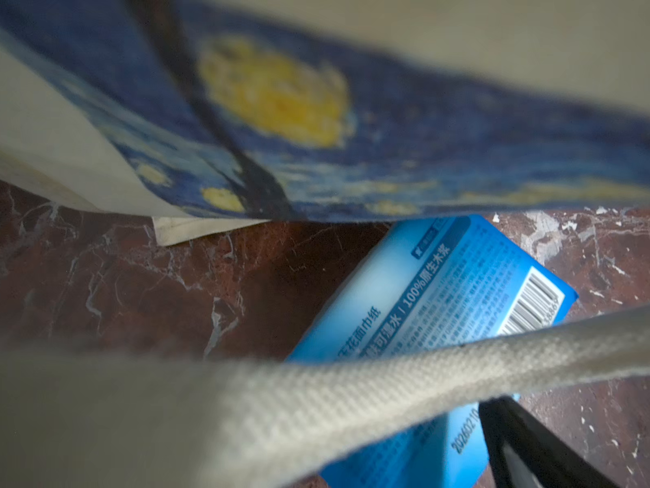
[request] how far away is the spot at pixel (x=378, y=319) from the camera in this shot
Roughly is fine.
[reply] 0.12 m
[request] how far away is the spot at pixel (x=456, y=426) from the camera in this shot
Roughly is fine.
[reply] 0.10 m
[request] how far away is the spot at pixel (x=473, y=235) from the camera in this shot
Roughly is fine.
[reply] 0.13 m
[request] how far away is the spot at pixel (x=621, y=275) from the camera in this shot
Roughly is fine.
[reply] 0.19 m
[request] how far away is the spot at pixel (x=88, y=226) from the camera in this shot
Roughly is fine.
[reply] 0.22 m
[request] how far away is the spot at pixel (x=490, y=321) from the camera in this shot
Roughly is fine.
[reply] 0.12 m
